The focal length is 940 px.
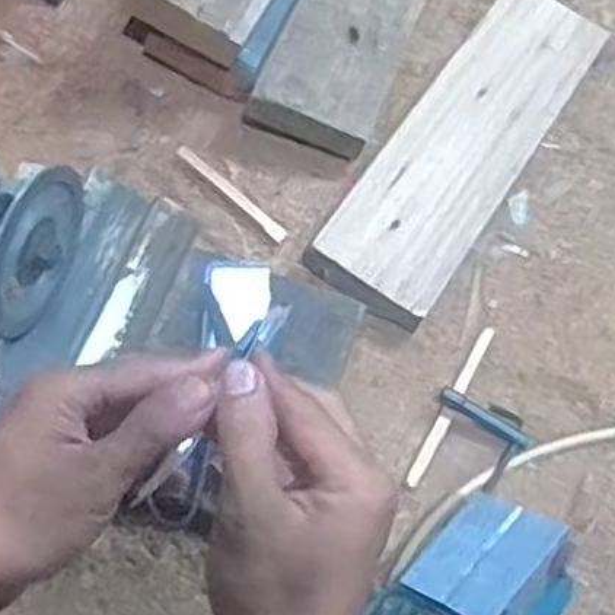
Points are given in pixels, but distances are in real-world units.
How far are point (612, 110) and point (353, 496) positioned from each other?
65.0 centimetres

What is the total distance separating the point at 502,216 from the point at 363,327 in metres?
0.170

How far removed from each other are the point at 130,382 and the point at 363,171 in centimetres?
45.3

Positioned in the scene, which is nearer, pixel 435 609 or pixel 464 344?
pixel 435 609

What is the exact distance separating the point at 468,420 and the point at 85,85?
46.7 centimetres

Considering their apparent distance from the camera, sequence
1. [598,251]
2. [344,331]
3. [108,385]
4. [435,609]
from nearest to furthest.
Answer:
[108,385]
[435,609]
[344,331]
[598,251]

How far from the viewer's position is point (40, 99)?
86.9cm

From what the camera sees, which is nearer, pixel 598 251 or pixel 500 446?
pixel 500 446

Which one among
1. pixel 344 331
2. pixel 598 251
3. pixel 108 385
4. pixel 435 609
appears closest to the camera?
pixel 108 385

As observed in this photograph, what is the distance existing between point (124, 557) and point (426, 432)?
0.248 m

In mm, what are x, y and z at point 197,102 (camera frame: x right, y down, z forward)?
(-104, -194, 871)

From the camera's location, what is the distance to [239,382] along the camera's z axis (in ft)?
1.306

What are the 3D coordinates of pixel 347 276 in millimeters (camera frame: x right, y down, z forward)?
(33, -27, 787)

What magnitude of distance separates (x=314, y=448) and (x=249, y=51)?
558 mm

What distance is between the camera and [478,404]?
0.767 m

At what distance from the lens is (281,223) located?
0.828m

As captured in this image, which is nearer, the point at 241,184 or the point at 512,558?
the point at 512,558

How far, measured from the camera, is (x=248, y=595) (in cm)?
36.8

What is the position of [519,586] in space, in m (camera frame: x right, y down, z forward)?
(0.126, 0.165, 0.590)

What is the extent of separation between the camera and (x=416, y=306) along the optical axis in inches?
30.20

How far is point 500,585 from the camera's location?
23.47 inches

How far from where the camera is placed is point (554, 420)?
30.06 inches

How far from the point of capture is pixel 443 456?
0.749 metres
